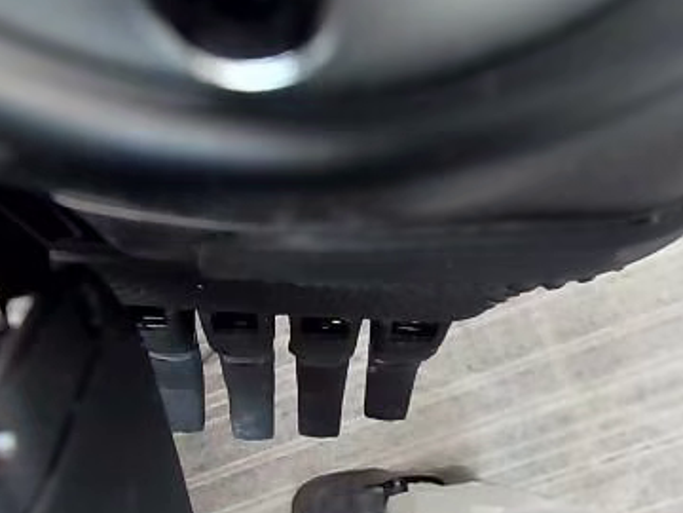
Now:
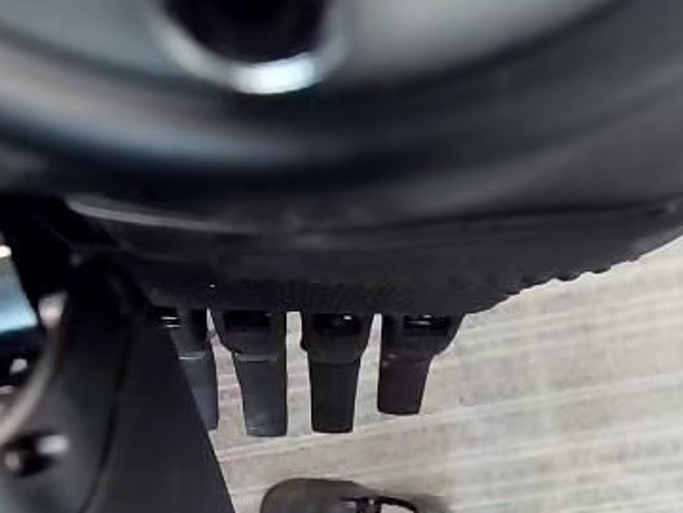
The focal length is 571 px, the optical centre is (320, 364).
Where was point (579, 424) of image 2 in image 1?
[593, 371]
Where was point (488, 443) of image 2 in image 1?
[505, 406]
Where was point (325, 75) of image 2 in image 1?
moved
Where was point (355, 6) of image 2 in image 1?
moved
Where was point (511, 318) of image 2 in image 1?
hidden
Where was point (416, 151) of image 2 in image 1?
on the gripper
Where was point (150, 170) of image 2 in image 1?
on the gripper
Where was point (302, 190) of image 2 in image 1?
on the gripper
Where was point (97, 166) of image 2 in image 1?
on the gripper
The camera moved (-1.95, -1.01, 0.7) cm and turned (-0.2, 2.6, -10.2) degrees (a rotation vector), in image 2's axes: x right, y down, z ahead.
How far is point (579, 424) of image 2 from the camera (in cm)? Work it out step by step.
Match in image 1: (593, 371)
Lens distortion: small
Without the rotation = (593, 371) rotated by (0.2, -2.6, 10.2) degrees = (557, 414)
Parallax in x = 557 - 579 = -22 px
Pixels from centre = 557 - 320 = 237 px
Depth = (focal length * move right - pixels from centre * move ahead) / parallax = (571 * (-1.95) - 237 * 0.7) / (-22) = (-1113.45 - 165.9) / (-22) = -1279.35 / (-22) = 58.2 cm
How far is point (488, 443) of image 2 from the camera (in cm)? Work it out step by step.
Match in image 1: (505, 406)
Lens distortion: small
Without the rotation = (505, 406) rotated by (0.2, -2.6, 10.2) degrees = (467, 433)
Parallax in x = 467 - 488 = -21 px
Pixels from centre = 467 - 320 = 147 px
Depth = (focal length * move right - pixels from centre * move ahead) / parallax = (571 * (-1.95) - 147 * 0.7) / (-21) = (-1113.45 - 102.9) / (-21) = -1216.35 / (-21) = 57.9 cm
